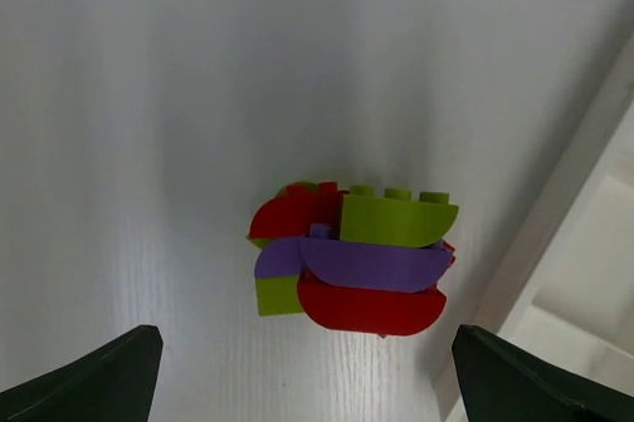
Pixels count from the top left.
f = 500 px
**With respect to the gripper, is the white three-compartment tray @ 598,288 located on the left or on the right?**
right

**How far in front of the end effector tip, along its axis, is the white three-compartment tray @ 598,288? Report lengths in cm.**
10.0

